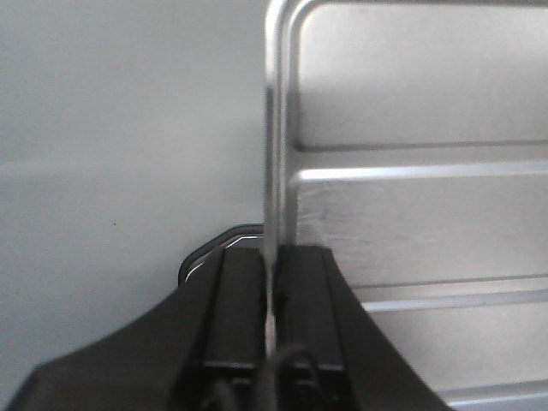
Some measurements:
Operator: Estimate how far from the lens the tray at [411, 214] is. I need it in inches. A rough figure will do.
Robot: about 5 in
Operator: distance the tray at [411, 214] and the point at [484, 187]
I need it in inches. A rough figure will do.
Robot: about 1 in
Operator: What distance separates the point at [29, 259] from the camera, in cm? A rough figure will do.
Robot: about 93 cm
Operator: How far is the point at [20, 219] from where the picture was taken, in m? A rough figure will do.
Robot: about 0.93 m
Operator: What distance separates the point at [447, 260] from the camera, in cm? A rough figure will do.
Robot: about 14 cm
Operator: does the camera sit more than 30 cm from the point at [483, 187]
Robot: no
